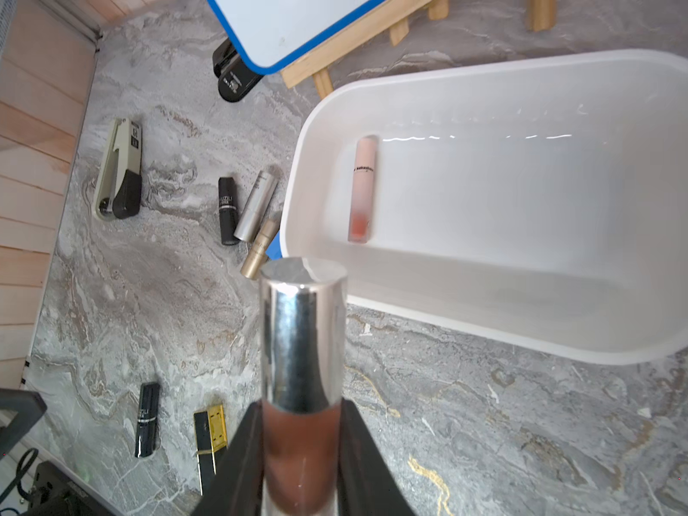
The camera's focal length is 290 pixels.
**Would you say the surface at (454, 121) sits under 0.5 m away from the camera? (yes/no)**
Yes

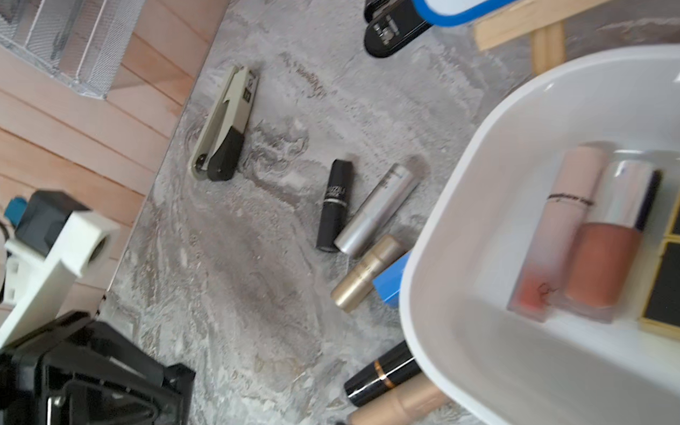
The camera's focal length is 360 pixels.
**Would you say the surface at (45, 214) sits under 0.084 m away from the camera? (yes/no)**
No

